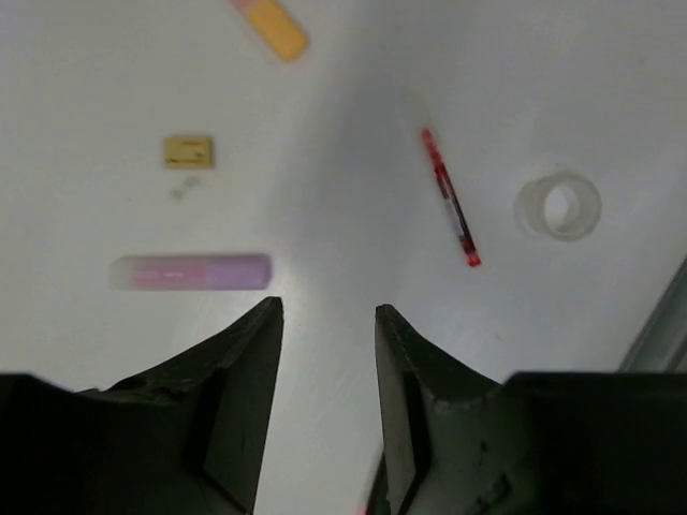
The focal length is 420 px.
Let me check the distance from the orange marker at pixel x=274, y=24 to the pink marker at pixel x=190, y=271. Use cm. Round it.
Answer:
19 centimetres
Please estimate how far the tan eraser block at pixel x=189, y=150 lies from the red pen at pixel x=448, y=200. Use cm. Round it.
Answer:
20 centimetres
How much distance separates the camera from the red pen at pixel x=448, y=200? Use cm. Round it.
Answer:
33 centimetres
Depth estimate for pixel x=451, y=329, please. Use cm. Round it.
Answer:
35 centimetres
